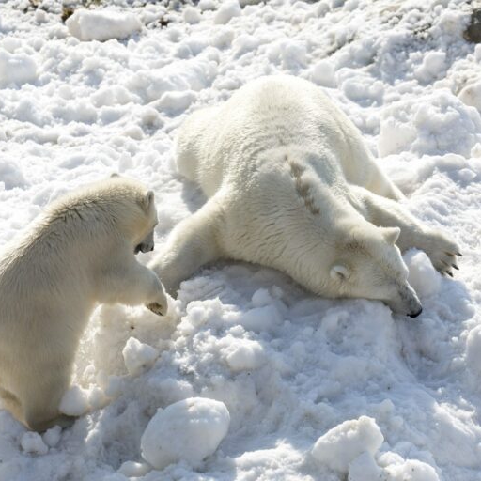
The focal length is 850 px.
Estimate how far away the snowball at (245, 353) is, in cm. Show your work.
Edge pixels: (225, 357), (264, 357)
Actual size ≈ 22.0 cm
Apparent size = 264 - 225 = 39 px
Depth = focal length × actual size / apparent size = 850 × 22.0 / 39 = 479.5 cm
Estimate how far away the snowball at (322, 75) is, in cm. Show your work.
Edge pixels: (309, 77), (336, 77)
Actual size ≈ 27.5 cm
Apparent size = 336 - 309 = 27 px
Depth = focal length × actual size / apparent size = 850 × 27.5 / 27 = 865.7 cm
